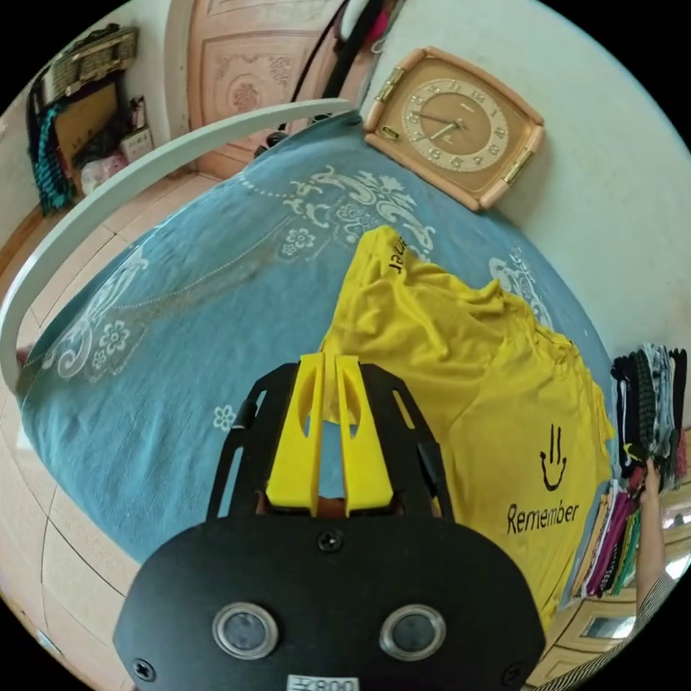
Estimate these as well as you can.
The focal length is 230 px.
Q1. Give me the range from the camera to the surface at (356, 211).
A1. 369 millimetres.

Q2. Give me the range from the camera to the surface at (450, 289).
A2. 355 millimetres.

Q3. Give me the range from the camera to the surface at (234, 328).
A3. 235 millimetres.

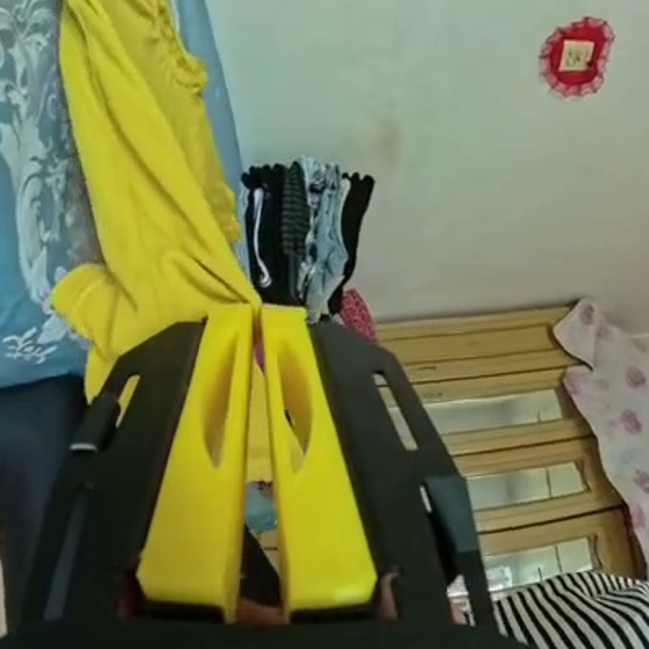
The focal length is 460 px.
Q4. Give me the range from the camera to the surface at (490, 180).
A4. 1662 millimetres.

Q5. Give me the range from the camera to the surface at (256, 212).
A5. 1347 millimetres.

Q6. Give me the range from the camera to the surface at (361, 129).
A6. 1425 millimetres.

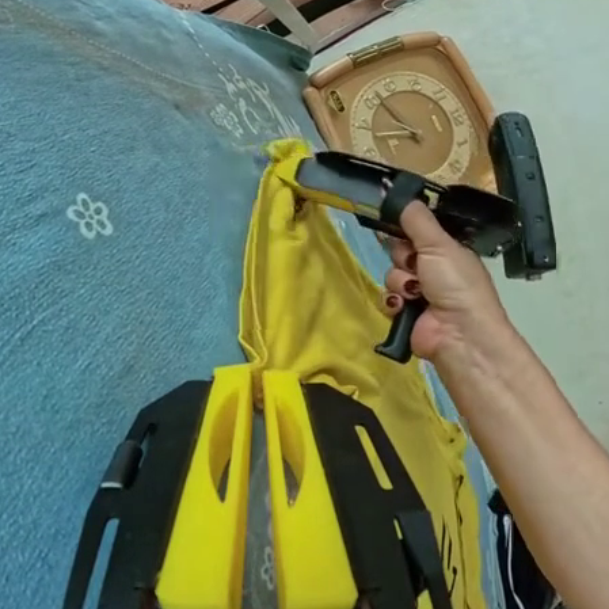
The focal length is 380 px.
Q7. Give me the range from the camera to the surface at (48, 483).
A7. 89 millimetres.

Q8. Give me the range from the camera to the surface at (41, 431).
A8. 95 millimetres.

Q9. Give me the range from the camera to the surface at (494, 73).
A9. 780 millimetres.

